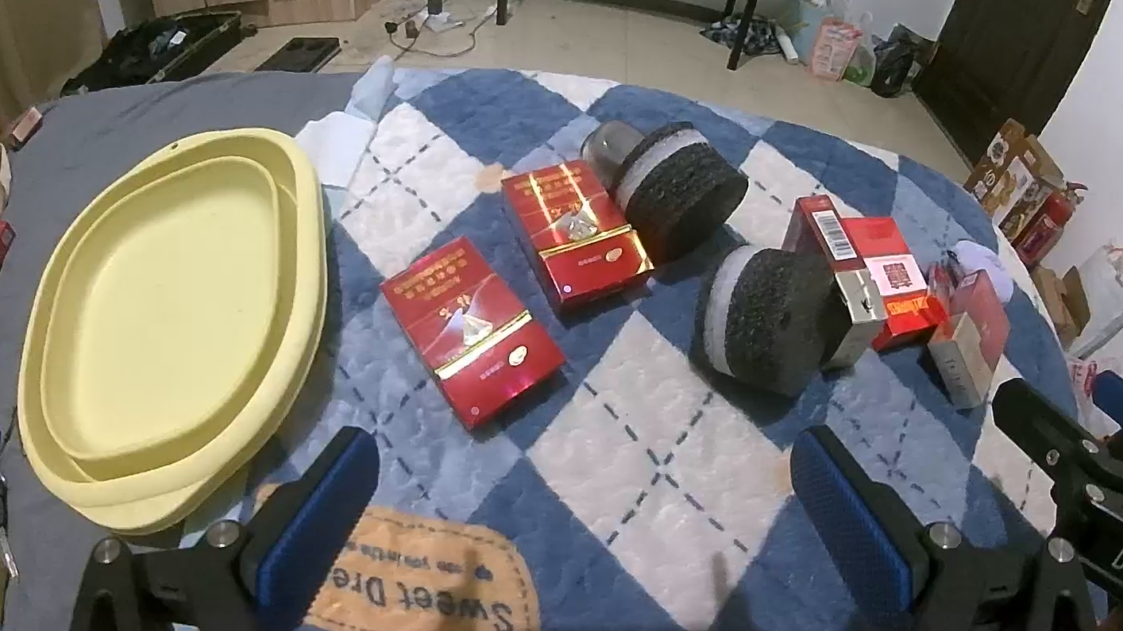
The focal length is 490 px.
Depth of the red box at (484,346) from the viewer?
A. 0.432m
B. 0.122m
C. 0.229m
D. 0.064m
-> C
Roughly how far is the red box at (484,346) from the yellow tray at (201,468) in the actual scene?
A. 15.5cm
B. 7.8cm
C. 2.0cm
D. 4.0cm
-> A
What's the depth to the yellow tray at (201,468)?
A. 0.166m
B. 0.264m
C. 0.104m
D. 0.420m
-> A
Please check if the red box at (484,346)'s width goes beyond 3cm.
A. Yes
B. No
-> A
